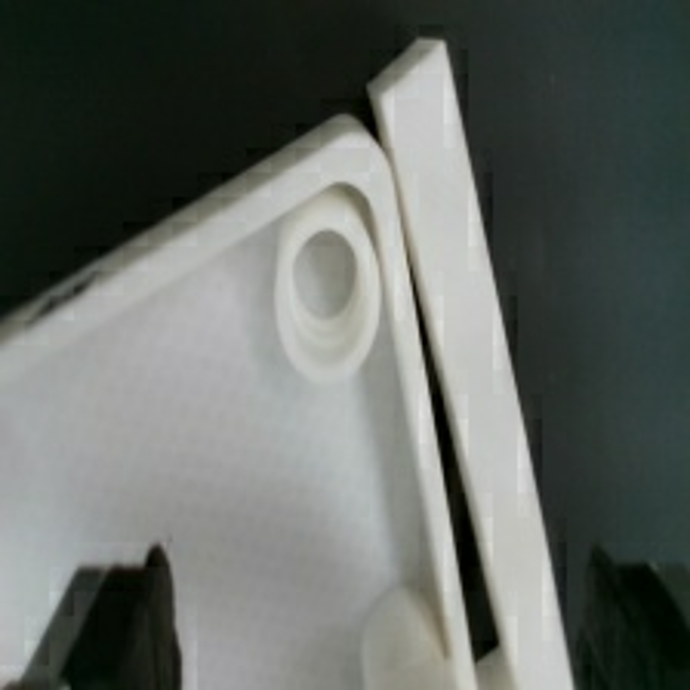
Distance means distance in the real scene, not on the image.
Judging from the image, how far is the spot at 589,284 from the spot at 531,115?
47 mm
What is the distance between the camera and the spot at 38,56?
155 mm
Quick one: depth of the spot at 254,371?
179 mm
